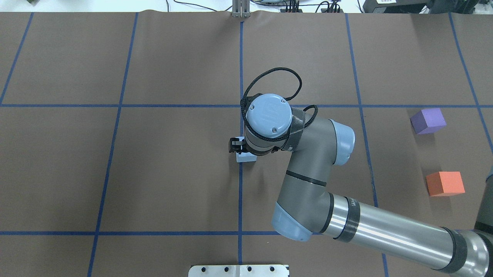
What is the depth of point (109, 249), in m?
0.74
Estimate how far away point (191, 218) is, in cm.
77.0
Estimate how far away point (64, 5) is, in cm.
117.9
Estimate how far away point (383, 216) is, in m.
0.47
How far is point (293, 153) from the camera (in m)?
0.49
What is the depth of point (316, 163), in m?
0.46
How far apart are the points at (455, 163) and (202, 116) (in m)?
0.81
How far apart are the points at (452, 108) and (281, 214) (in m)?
0.80
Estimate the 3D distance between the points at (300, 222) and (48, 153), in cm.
80.2
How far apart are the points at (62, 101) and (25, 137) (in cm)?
15.3
